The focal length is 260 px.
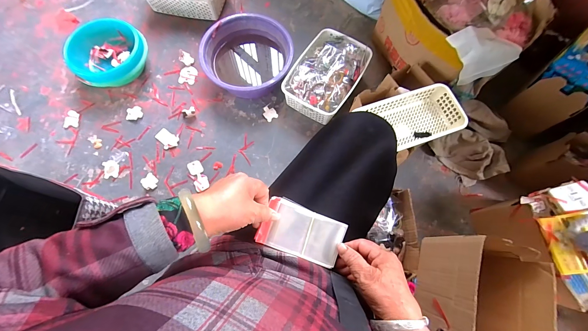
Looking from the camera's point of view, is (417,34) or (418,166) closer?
(417,34)

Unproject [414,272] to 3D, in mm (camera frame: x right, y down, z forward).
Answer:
(262, 233, 562)

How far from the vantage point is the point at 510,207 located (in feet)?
2.083

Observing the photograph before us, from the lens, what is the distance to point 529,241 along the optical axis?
0.577 m

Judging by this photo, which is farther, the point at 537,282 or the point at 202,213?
the point at 537,282

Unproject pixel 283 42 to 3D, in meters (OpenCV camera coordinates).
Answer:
(-0.034, -0.404, 0.852)

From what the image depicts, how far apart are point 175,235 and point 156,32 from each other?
985 millimetres

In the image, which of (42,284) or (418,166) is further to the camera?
(418,166)

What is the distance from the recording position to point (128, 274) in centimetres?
24.8

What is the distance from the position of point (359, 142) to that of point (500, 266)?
35.8 cm

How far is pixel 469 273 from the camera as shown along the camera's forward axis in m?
0.394

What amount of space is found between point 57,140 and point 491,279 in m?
1.205

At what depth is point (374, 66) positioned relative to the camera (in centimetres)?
96.3

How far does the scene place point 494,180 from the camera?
84.0 centimetres

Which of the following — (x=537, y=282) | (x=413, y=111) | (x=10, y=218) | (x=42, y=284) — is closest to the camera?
(x=42, y=284)

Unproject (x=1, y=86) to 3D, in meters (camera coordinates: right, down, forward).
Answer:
(-1.001, -0.272, 0.886)

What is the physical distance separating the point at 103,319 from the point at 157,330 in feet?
0.110

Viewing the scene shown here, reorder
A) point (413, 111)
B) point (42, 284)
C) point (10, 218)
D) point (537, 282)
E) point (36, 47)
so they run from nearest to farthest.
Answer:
point (42, 284)
point (537, 282)
point (413, 111)
point (10, 218)
point (36, 47)

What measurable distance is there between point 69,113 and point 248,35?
643mm

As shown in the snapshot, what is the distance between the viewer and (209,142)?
0.840 m

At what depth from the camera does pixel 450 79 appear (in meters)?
0.738

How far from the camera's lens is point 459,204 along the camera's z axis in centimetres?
79.6

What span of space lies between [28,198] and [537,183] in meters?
1.561
